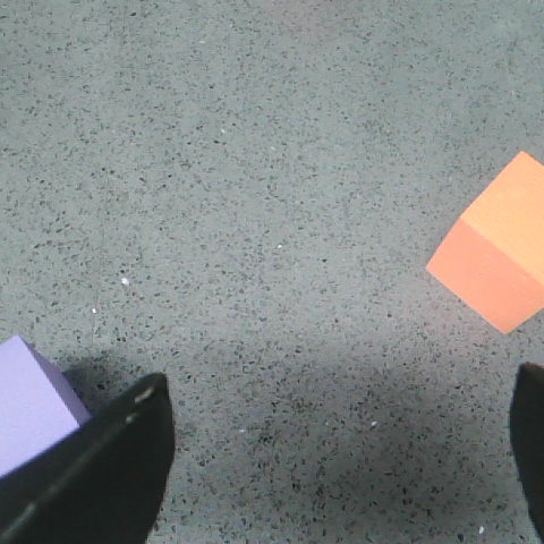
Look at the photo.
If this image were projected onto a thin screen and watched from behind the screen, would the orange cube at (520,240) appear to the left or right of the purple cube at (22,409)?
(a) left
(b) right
a
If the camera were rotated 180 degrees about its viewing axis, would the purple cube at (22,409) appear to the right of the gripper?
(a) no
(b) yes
b
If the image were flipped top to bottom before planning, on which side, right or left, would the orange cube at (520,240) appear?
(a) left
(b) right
b
